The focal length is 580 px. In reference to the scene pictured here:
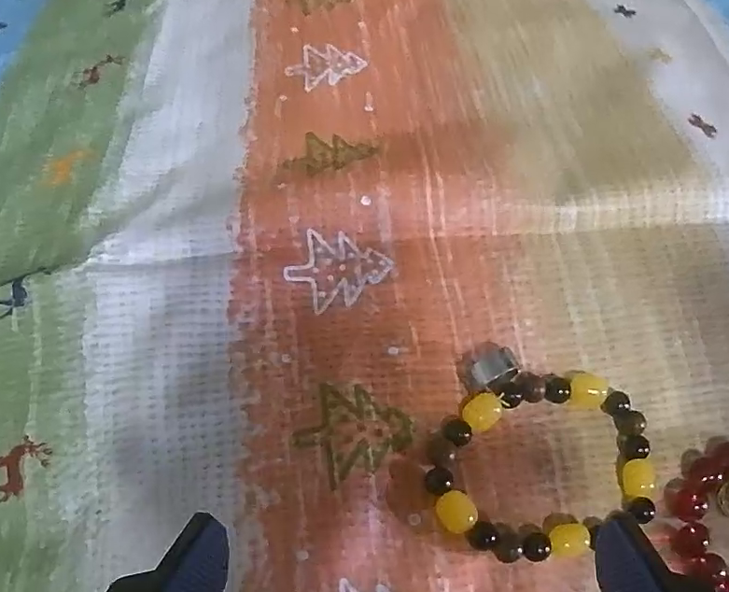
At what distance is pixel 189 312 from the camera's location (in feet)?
0.720

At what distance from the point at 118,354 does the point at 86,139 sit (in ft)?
0.460

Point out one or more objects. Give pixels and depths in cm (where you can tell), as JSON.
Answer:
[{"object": "yellow-and-brown bead bracelet", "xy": [541, 468]}, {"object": "striped cloth", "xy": [74, 225], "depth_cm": 25.0}]

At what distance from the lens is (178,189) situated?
25.4 cm

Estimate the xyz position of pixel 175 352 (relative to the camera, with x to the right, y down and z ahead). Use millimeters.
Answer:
(-72, 20, 211)

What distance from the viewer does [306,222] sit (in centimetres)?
23.8

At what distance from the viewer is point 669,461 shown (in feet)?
0.596

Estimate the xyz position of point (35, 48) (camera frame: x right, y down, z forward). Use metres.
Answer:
(-0.241, -0.188, 0.343)

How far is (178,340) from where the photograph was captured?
0.214m

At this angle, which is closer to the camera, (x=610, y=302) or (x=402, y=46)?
(x=610, y=302)

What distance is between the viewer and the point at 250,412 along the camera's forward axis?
0.199 meters

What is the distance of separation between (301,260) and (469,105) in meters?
0.118

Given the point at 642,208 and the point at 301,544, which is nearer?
the point at 301,544

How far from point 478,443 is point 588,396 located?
0.045 meters

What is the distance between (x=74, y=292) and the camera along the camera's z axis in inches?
8.91

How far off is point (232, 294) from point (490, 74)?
17.5cm

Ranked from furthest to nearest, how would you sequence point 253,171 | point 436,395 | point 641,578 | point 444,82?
point 444,82 > point 253,171 > point 436,395 > point 641,578

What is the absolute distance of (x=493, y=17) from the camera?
12.15 inches
